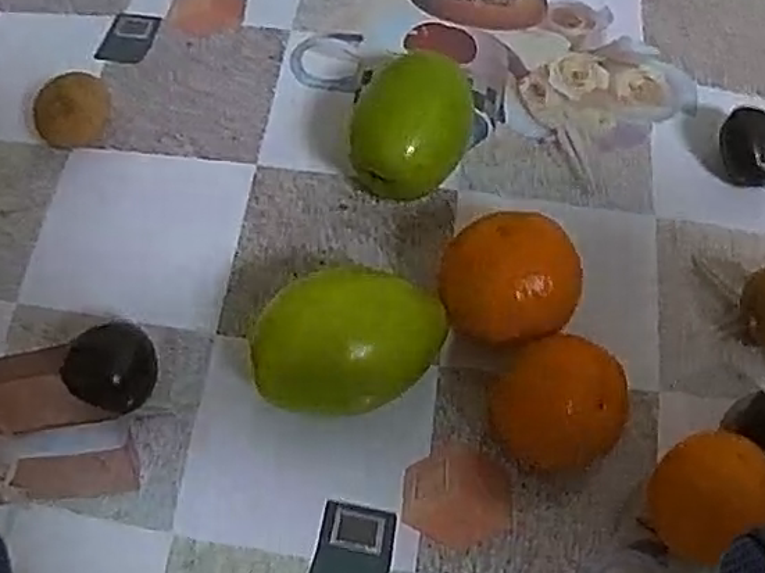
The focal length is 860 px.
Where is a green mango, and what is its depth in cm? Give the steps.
Position in the image: (345, 336)
Opposite edges: (250, 339), (443, 339)
Span in the image = 443 - 250 = 193 px
True span ~ 5.1 cm
Distance from the camera = focal length * true span / span in the image = 860 * 5.1 / 193 = 22.7 cm
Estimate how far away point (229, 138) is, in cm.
28.8
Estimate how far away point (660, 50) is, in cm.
30.8
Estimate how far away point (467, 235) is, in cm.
23.8
